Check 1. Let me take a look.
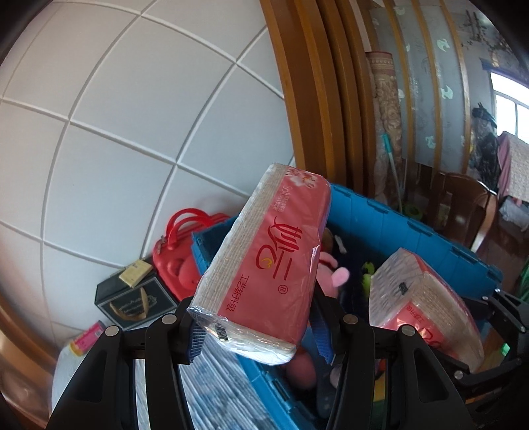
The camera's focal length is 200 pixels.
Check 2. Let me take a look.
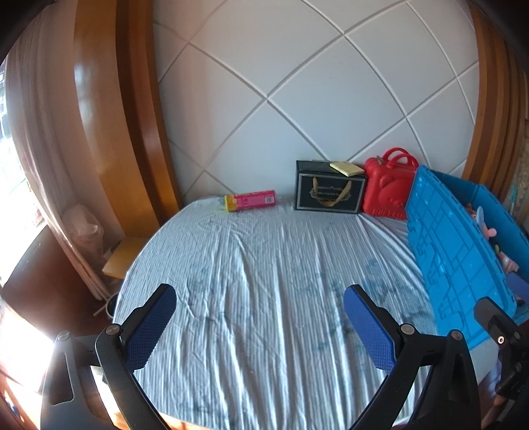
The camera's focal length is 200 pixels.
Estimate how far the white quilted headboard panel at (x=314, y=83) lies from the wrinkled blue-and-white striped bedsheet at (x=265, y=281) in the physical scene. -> 734 millimeters
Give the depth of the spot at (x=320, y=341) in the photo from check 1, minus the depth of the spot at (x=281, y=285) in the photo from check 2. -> -498 millimeters
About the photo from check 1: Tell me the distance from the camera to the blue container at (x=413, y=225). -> 339 millimeters
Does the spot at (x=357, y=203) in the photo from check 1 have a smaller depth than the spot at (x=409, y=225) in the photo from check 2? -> Yes
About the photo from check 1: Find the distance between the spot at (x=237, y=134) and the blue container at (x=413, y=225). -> 627 millimeters
